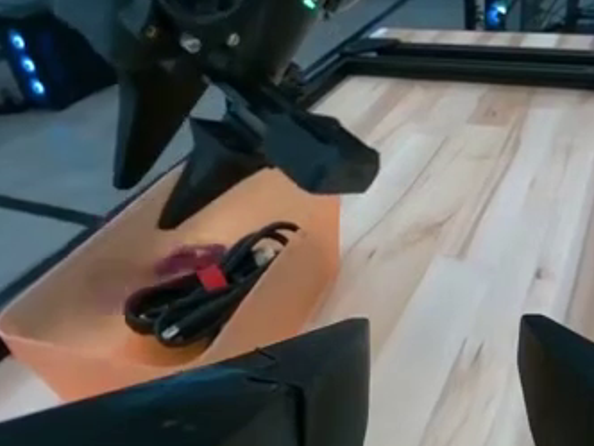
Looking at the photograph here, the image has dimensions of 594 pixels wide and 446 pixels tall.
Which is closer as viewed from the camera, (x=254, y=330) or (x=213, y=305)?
(x=254, y=330)

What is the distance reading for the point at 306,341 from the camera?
0.091 meters

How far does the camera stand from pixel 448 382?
1.016 ft

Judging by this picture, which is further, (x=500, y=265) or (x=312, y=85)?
(x=312, y=85)

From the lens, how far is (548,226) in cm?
40.8

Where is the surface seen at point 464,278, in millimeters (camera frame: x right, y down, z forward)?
(113, 37, 378)

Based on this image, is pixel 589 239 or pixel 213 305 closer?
pixel 213 305

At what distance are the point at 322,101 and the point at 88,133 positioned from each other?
8.988 ft

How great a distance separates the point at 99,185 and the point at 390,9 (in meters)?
2.121

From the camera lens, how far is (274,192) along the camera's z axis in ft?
1.380

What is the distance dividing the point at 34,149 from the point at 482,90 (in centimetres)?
288.7

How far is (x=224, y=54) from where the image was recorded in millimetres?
258

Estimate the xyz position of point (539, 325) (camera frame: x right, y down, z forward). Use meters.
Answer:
(0.041, 0.017, 0.093)

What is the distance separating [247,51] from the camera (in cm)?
25.8

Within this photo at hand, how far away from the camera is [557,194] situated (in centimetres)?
44.1

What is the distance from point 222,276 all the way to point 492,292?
0.174 meters

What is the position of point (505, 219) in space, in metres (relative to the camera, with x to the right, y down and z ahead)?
(0.160, -0.003, 0.427)

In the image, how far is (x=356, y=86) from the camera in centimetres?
70.2

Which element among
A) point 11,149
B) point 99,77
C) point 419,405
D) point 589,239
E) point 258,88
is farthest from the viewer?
point 99,77

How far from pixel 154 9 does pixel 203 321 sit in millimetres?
178

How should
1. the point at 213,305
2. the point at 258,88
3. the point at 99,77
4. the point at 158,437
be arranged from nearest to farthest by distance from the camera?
the point at 158,437 < the point at 258,88 < the point at 213,305 < the point at 99,77

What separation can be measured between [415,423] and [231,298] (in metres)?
0.136

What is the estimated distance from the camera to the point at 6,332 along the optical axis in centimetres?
32.3
